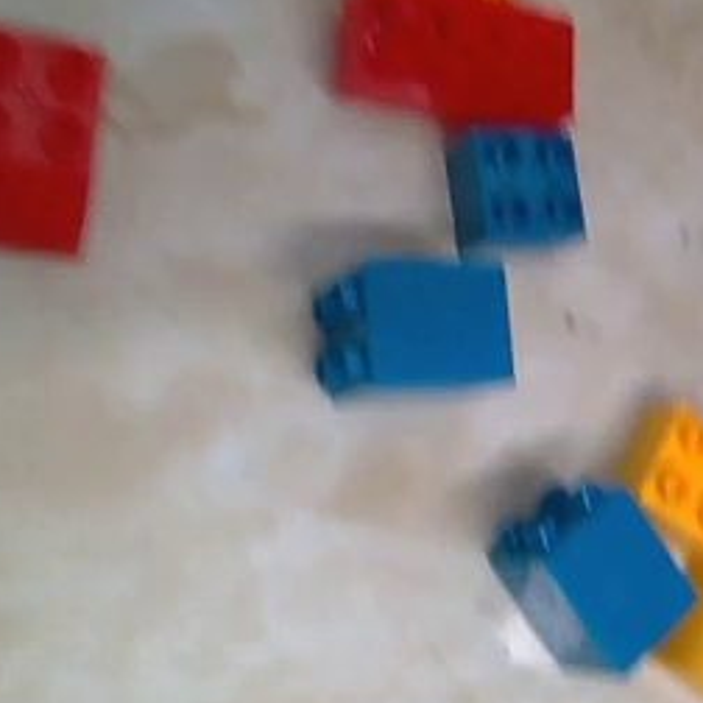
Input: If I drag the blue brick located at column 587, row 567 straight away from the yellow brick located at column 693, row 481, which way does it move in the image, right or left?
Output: Left.
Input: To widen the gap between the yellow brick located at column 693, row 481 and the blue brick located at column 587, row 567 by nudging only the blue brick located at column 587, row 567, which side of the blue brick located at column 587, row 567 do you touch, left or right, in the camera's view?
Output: Right.
